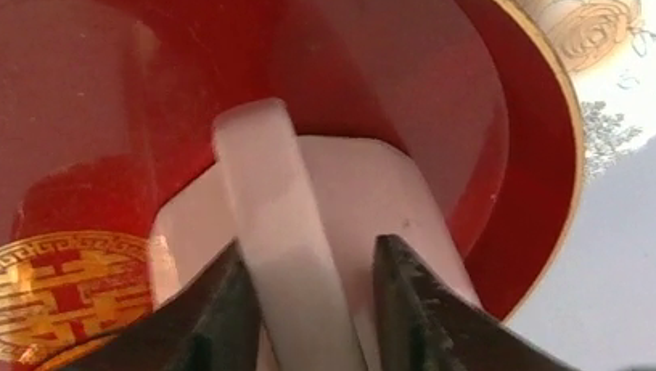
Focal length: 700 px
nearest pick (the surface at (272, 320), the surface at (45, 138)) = The surface at (272, 320)
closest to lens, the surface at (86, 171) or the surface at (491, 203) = The surface at (86, 171)
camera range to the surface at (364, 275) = 6.0 in
